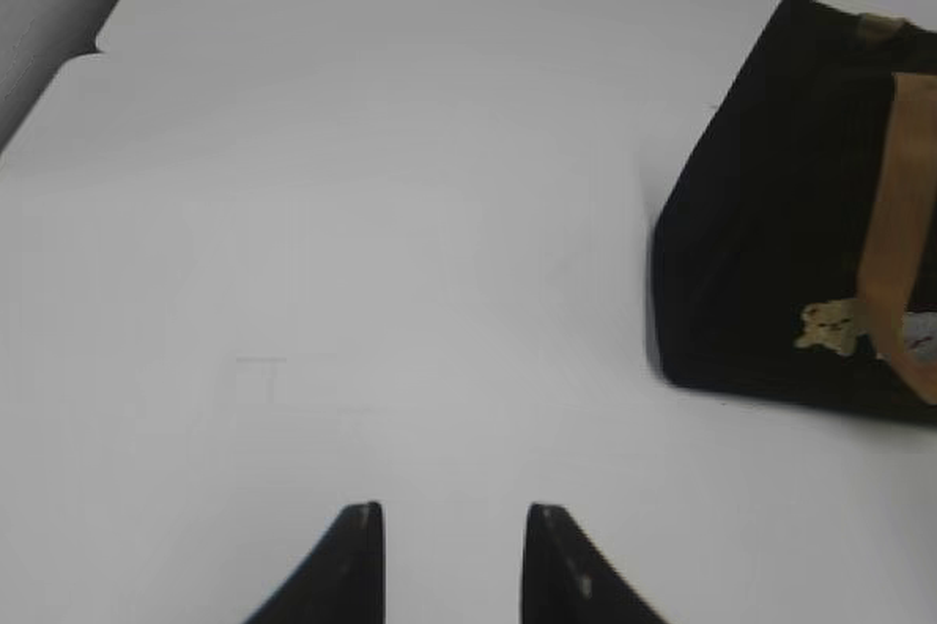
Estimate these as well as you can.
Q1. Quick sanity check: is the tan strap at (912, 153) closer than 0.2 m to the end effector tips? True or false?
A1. False

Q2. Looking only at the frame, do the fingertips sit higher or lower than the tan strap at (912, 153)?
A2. Lower

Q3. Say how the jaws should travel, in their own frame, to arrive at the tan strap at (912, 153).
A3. Right: 0.206 m, up: 0.034 m, forward: 0.258 m

